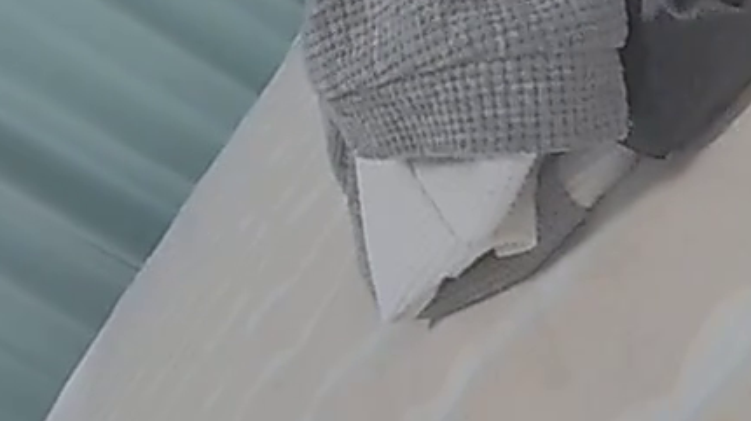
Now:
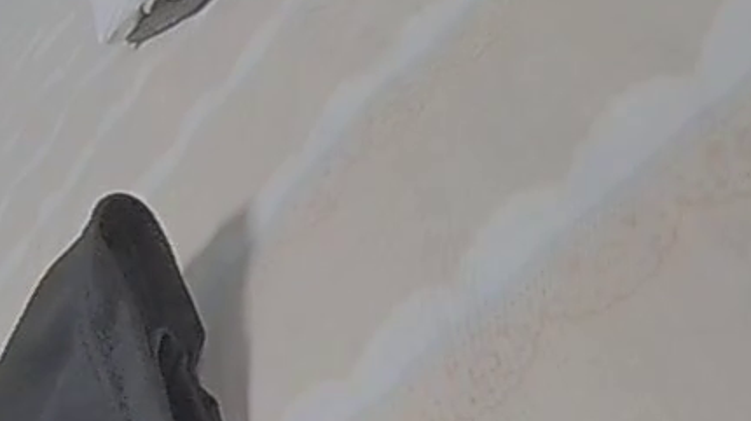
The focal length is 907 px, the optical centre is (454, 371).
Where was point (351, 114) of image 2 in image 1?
out of view
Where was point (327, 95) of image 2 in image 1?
out of view
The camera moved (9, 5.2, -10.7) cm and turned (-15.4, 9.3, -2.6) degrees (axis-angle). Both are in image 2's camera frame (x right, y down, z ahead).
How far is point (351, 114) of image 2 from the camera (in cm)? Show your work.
Same point in image 1: out of view, so can't triangulate
Estimated depth ≈ 21.6 cm
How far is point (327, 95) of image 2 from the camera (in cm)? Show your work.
Same point in image 1: out of view, so can't triangulate
Estimated depth ≈ 22.8 cm
